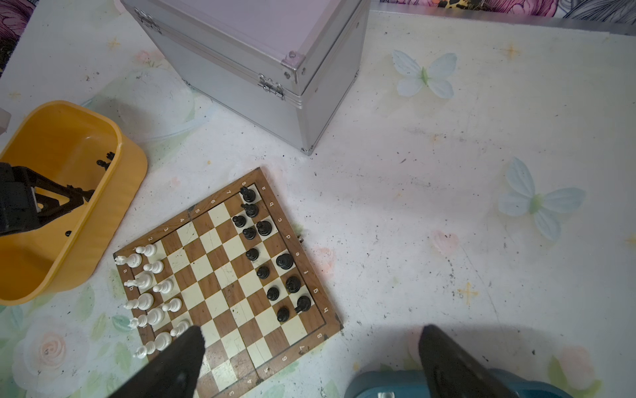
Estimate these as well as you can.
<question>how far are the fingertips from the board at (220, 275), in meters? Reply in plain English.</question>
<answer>I'd put it at 0.245 m.</answer>
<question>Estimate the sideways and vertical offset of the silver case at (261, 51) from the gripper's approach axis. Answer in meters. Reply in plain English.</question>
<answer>Go 0.042 m to the left and 0.116 m up.</answer>
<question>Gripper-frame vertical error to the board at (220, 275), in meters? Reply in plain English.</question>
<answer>For the arm to point straight at the board at (220, 275), its up/down shift in the gripper's frame is 0.123 m down.</answer>
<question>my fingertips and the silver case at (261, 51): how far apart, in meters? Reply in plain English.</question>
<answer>About 0.214 m straight-line.</answer>
